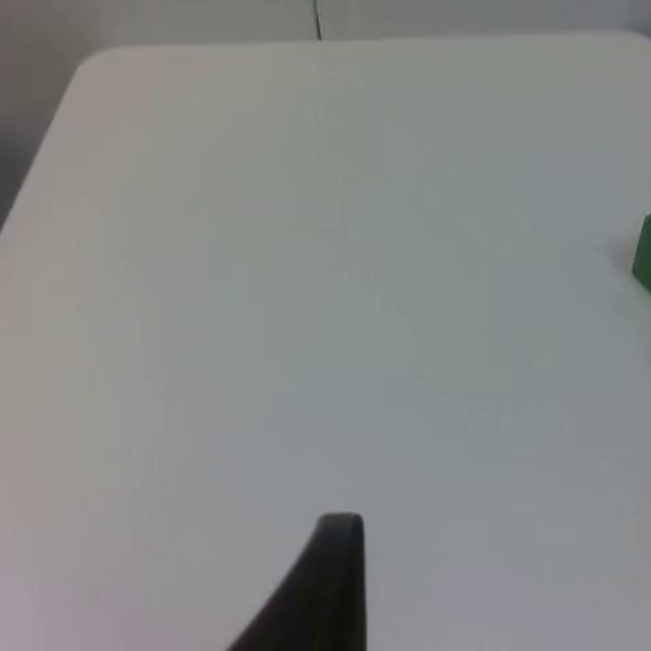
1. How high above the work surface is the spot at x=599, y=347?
approx. 0.0 cm
